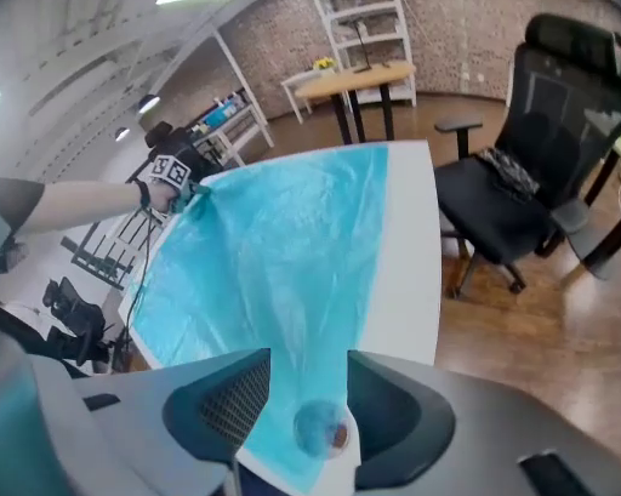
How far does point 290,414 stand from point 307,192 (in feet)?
1.211

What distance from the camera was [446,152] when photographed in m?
1.394

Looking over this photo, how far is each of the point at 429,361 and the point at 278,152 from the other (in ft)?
9.421

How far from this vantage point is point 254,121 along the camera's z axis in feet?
12.183

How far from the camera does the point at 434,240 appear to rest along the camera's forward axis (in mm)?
220

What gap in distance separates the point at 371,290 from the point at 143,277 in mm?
622

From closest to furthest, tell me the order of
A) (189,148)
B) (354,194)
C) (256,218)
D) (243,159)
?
1. (354,194)
2. (256,218)
3. (189,148)
4. (243,159)

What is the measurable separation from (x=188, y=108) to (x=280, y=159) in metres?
5.675

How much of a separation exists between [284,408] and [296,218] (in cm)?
29.2

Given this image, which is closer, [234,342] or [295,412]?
[295,412]

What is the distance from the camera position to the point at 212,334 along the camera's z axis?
26.0cm

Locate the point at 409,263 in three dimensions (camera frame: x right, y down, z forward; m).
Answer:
(0.127, 0.019, 0.218)

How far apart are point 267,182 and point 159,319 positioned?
0.417m

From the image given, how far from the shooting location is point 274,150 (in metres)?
2.589

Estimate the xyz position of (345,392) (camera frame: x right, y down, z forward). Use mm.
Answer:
(37, 155, 163)

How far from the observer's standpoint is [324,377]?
0.179 meters

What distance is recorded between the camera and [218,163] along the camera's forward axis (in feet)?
5.947

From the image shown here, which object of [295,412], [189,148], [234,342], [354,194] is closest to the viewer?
[295,412]

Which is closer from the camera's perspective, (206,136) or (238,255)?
(238,255)

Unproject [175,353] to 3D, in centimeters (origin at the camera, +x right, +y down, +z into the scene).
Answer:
(-25.2, 19.3, 26.2)

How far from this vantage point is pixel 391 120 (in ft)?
4.467

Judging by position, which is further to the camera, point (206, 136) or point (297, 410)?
point (206, 136)

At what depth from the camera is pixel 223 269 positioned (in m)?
0.329
